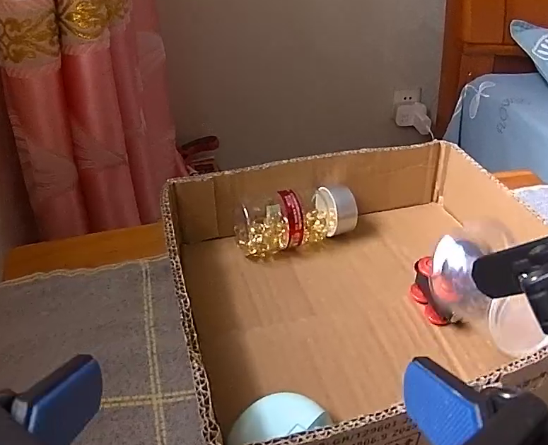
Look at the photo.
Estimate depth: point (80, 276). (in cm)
40.4cm

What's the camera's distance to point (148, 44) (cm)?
87.8cm

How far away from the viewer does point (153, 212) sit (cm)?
70.5cm

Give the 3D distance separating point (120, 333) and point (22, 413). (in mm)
268mm

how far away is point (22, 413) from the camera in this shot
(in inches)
3.7in

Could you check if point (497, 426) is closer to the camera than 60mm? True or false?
false

